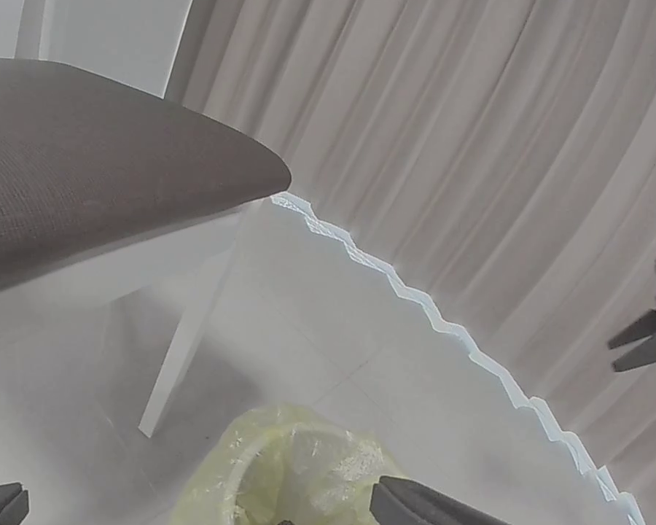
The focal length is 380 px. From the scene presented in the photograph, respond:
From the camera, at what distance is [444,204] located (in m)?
1.447

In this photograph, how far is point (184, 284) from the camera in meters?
0.856

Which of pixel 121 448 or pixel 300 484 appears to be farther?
pixel 121 448

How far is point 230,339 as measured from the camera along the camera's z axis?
78.0cm

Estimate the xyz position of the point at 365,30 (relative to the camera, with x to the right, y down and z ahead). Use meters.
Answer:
(0.200, -0.913, 1.452)

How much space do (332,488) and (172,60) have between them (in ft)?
7.270

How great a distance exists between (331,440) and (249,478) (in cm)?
11.3

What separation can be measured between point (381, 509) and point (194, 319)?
1.136ft

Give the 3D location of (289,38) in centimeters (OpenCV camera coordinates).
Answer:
(-11.3, -101.0, 161.0)

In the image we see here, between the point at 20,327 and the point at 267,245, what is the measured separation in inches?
44.45

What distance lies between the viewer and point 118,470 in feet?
1.369

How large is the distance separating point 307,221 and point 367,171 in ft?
1.076

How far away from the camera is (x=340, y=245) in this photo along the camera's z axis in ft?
5.340

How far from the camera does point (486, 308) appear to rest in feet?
4.641

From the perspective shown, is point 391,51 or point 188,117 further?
point 391,51

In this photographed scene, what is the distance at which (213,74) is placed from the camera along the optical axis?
1.798 metres

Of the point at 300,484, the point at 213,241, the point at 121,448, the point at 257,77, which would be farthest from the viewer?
the point at 257,77

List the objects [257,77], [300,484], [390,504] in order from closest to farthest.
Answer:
[390,504]
[300,484]
[257,77]

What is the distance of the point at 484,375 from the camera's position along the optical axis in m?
1.327

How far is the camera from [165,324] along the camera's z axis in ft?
2.332

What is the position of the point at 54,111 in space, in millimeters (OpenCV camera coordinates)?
(-179, -113, 206)

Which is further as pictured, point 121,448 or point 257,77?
point 257,77

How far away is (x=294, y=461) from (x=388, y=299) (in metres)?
1.081
